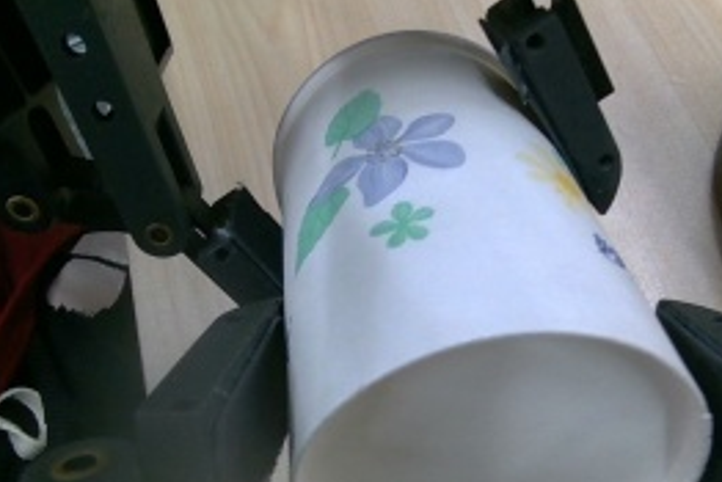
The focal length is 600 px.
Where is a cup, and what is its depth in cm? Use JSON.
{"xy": [480, 373], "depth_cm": 6.6}
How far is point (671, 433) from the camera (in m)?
0.068
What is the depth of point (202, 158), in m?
0.214
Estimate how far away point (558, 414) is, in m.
0.067
